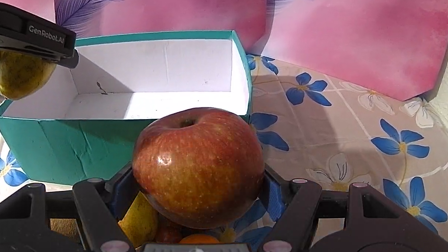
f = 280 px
how far away is the red apple at column 198, row 166 from the camera in this shot
Answer:
0.099 m
How far away from the viewer does the floral cloth at column 359, row 133 sit?
Answer:
0.357 m
The red apple at column 198, row 166: how wide?
Answer:
0.053 m
Estimate how far from the lens the yellow pear at column 139, row 219 is.
Answer:
0.227 m
Measure the straight-line distance from the red apple at column 198, row 166 to the yellow pear at column 139, row 219.
Answer:
0.160 m
